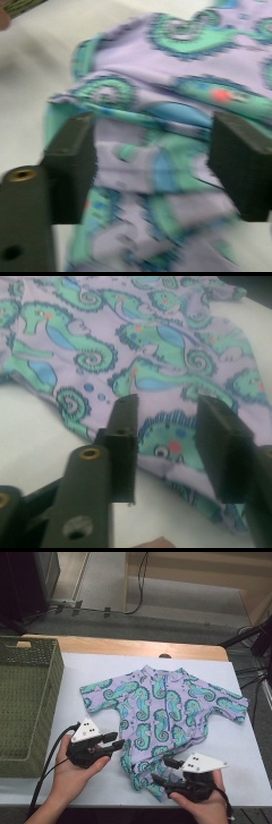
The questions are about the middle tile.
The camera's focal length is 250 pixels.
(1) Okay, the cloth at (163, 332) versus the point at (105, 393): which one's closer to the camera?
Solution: That's the point at (105, 393).
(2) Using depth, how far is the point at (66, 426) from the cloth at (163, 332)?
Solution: About 15.1 cm, straight-line.
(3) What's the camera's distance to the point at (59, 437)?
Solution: 17.4 cm from the camera.
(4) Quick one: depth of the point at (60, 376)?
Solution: Looks like 20.2 cm.
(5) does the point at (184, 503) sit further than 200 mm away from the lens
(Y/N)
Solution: N.
